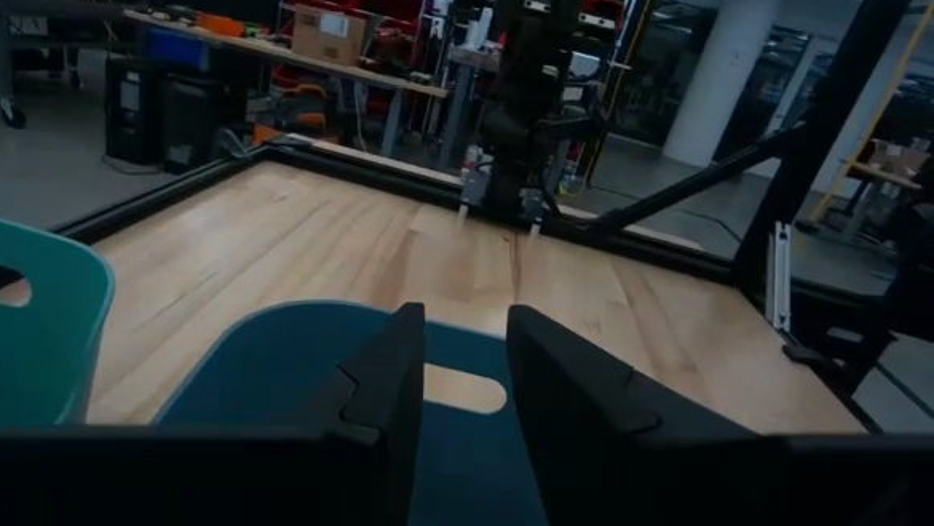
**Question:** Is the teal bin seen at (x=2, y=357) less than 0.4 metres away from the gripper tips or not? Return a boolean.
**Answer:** true

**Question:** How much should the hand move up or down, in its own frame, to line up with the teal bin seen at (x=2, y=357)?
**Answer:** 0.083 metres down

